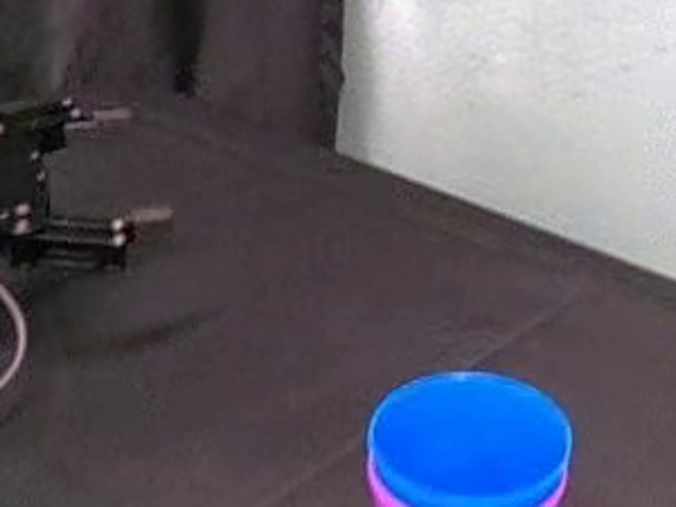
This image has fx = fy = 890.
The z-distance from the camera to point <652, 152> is 0.83 metres.
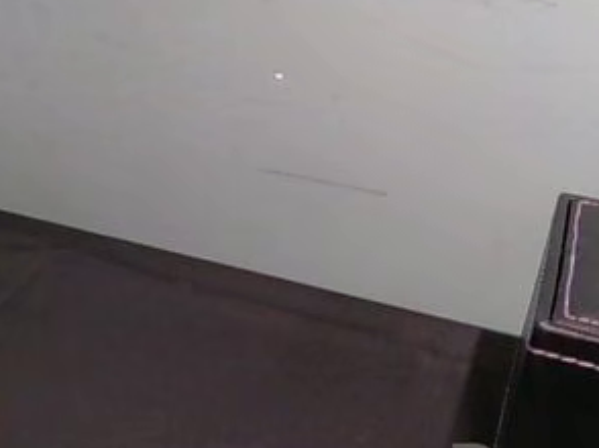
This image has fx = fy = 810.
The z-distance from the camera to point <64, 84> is 0.79 metres.
